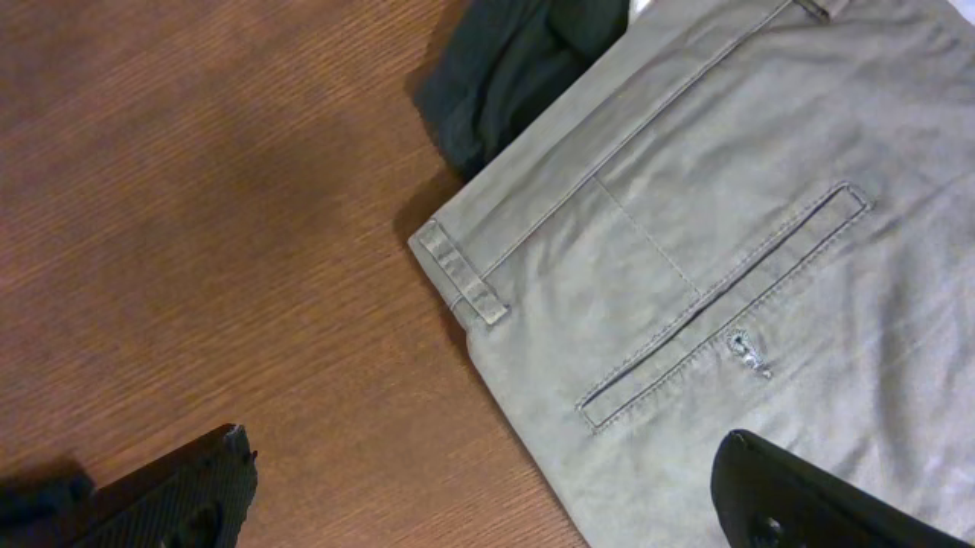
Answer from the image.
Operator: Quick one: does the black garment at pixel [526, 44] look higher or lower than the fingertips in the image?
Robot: higher
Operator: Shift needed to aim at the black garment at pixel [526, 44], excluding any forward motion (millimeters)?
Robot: 18 right / 72 up
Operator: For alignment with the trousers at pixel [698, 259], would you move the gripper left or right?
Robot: right
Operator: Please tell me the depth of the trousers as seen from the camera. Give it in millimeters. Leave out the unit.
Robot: 202
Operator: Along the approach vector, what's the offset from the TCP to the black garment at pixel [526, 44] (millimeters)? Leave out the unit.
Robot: 174
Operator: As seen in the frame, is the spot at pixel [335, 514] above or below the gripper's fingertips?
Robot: below
